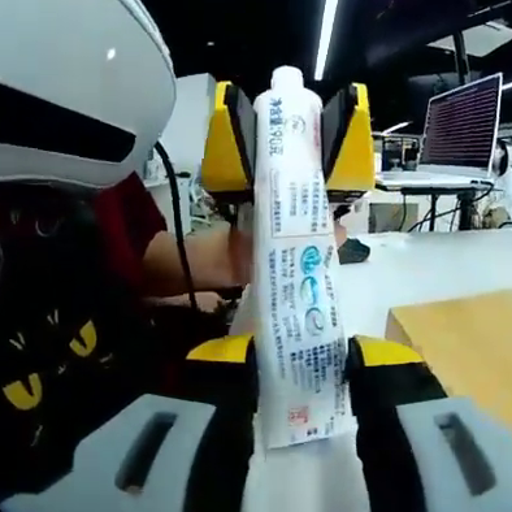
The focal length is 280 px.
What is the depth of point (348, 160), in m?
0.109
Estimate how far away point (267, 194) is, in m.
0.104
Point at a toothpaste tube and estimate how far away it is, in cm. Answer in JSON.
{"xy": [300, 335], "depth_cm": 9.6}
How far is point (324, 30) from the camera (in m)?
2.776
